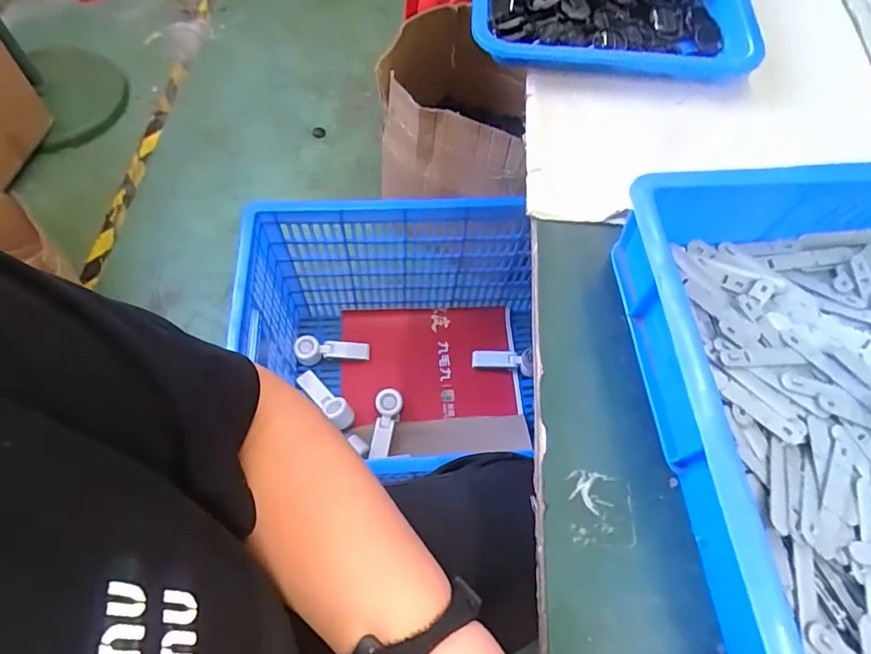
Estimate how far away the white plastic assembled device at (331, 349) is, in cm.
117.2
